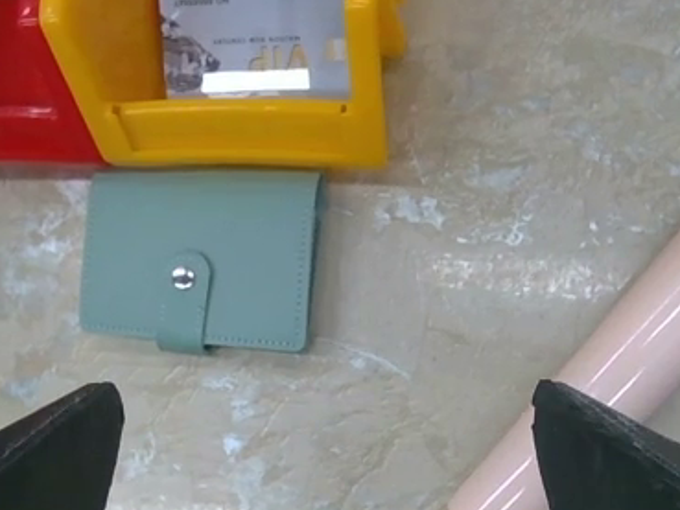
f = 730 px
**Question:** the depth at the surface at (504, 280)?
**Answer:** It's 29.0 centimetres away.

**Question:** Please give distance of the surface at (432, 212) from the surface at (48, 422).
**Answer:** The distance is about 21.1 centimetres.

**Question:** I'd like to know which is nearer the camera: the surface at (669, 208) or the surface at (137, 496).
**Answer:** Pretty sure it's the surface at (669, 208).

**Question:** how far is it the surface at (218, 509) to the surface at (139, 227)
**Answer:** Approximately 12.8 centimetres.

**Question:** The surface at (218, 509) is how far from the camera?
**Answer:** The surface at (218, 509) sits about 31.0 centimetres away.

